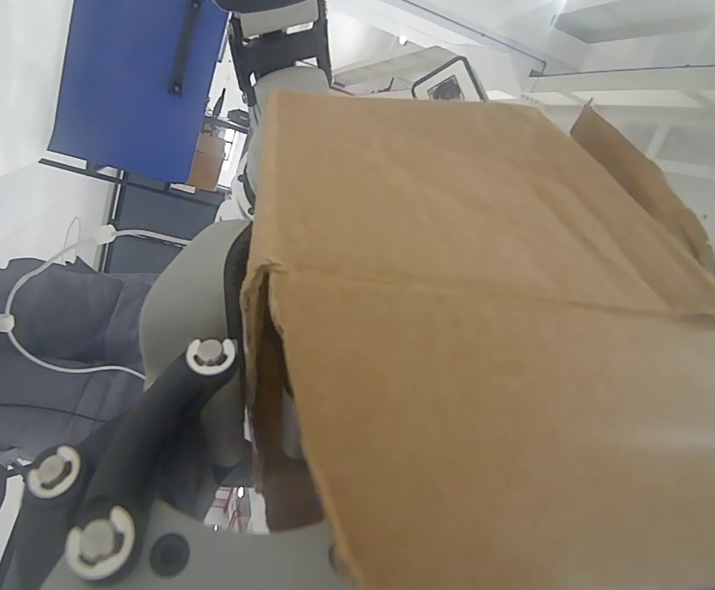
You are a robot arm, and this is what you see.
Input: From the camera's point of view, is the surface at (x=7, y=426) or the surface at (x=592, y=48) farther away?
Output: surface at (x=592, y=48)
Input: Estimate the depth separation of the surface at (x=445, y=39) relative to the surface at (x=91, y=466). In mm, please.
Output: 5880
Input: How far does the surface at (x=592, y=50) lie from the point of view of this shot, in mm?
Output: 5921
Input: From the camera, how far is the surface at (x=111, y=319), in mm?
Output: 771
